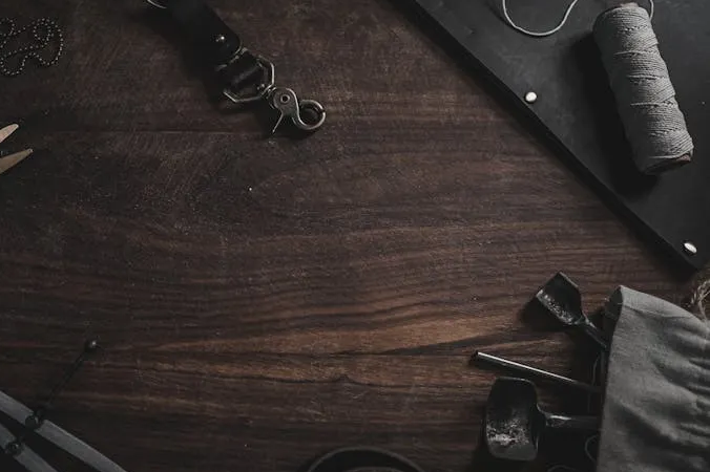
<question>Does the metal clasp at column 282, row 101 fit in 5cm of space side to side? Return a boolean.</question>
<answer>true</answer>
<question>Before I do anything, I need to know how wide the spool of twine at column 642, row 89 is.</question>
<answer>3.1cm</answer>
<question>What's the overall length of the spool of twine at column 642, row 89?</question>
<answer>9.1cm</answer>
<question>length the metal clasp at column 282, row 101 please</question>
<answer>5.6cm</answer>
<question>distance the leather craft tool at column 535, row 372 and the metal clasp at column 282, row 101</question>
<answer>19.9cm</answer>
